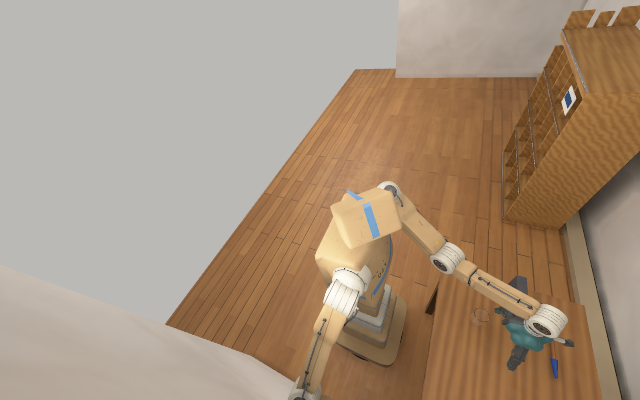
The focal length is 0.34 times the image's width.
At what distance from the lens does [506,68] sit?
3.901m

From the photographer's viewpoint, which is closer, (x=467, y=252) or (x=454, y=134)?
(x=467, y=252)

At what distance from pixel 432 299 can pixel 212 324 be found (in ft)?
6.469

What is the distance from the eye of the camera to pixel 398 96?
167.53 inches

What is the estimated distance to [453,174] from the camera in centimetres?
285.6

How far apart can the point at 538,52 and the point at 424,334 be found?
14.816ft

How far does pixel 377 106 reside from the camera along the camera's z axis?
164.30 inches

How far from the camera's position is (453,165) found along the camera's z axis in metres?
2.949

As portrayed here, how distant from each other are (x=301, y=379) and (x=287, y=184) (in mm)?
2693

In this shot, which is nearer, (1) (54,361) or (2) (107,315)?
(1) (54,361)

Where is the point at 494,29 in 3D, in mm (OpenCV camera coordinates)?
(2681, -2619, 3612)

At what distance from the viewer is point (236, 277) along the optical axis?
251.5cm

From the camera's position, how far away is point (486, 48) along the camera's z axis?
381.7cm

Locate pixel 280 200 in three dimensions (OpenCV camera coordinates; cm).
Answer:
(-52.6, 0.7, 313.1)

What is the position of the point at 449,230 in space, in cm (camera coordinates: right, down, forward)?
(132.0, 31.1, 239.7)

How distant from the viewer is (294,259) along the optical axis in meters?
2.522

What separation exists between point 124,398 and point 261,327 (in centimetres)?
198.7

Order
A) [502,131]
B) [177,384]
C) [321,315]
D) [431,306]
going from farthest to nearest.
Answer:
[502,131], [431,306], [321,315], [177,384]

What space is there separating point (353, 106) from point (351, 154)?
1.372 meters

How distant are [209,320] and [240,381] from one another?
1659 millimetres

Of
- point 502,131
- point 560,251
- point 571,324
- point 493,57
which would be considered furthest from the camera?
point 493,57

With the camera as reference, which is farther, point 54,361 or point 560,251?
point 560,251

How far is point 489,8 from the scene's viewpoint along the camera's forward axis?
11.377 ft
